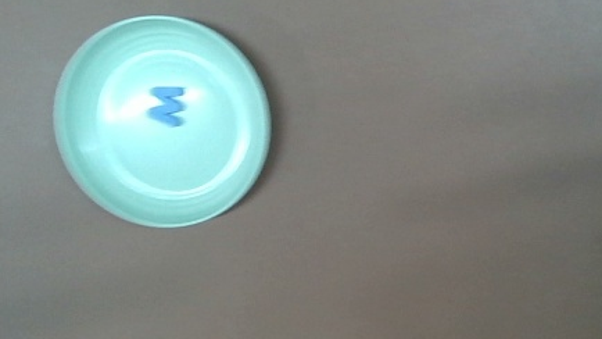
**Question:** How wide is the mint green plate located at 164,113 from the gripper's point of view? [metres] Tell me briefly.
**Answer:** The width of the mint green plate located at 164,113 is 0.202 m.

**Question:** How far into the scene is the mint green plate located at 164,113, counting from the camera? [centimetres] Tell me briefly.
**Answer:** The mint green plate located at 164,113 lies at roughly 52.2 cm from the camera.

